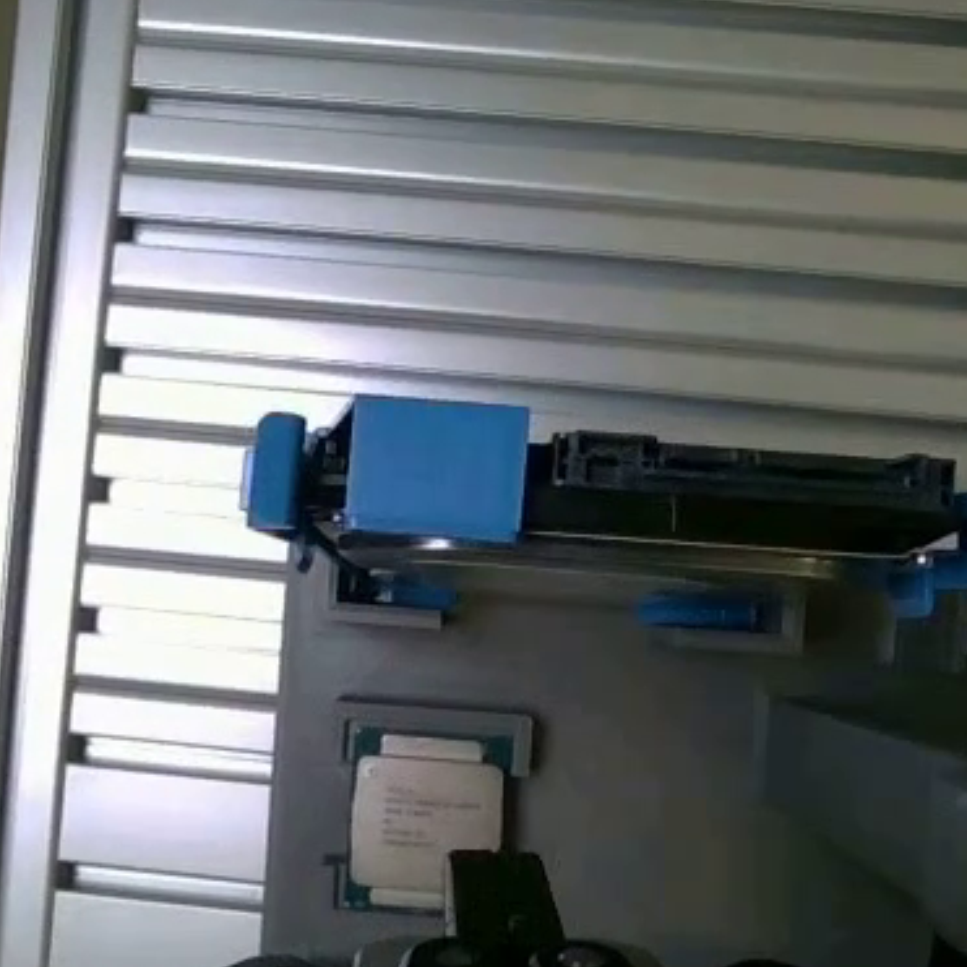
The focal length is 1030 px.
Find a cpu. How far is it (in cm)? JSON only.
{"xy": [428, 809], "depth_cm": 28.5}
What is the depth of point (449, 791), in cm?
28.5
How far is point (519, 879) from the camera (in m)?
0.143
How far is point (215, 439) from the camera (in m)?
0.310
